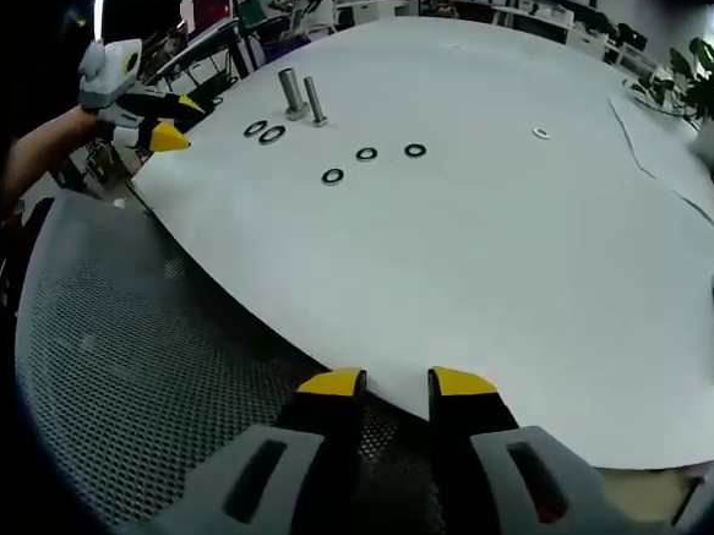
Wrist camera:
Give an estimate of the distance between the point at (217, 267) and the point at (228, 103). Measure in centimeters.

About 43.8 cm

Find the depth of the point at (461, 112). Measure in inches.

About 9.2 in

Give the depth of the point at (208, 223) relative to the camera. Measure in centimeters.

About 22.2 cm

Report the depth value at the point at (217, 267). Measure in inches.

About 7.5 in

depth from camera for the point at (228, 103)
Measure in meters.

About 0.414 m

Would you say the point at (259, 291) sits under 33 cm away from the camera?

Yes

